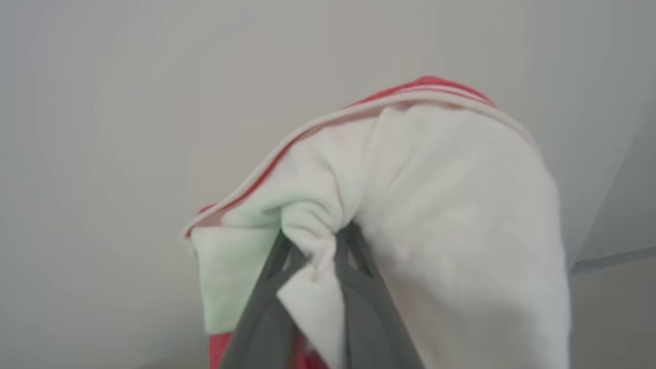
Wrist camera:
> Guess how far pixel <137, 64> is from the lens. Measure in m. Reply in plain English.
Looking through the camera, pixel <137, 64> is about 0.434 meters away.
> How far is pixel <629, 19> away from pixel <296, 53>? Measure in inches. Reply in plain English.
distance from pixel <629, 19> to pixel <296, 53> is roughly 20.4 inches
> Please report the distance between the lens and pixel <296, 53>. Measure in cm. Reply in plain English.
The camera is separated from pixel <296, 53> by 46.7 centimeters.
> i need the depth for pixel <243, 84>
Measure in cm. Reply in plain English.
The z-distance from the camera to pixel <243, 84> is 47.3 centimeters.
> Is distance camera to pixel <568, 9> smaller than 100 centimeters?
Yes.
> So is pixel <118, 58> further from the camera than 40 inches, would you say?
No.
